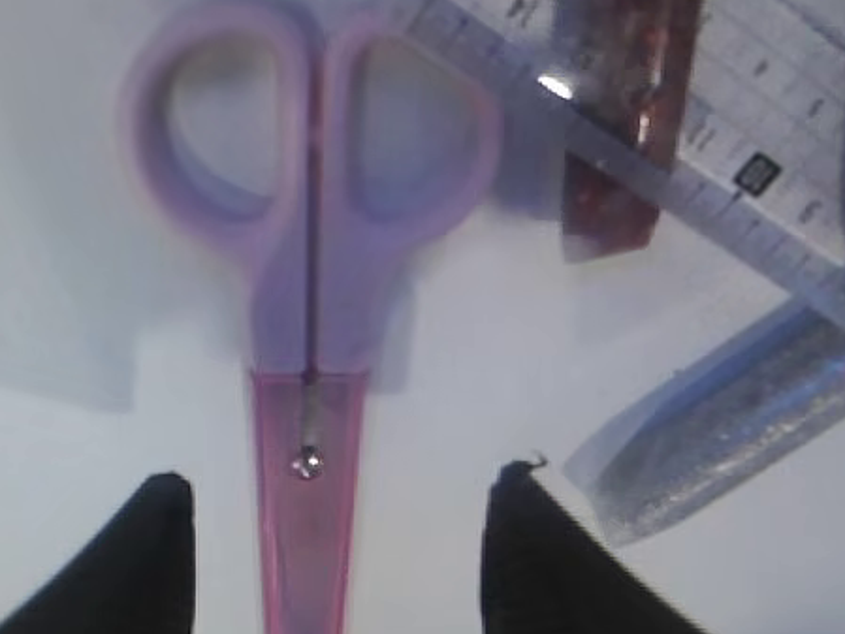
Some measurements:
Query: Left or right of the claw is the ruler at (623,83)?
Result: It's right for the ruler at (623,83).
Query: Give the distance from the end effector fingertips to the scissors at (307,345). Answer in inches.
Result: My estimate: 1.3 inches.
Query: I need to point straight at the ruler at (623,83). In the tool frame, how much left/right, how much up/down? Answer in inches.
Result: Move the gripper 1.4 inches right and 2.2 inches up.
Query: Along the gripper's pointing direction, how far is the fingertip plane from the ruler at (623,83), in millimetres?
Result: About 19 millimetres, forward only.
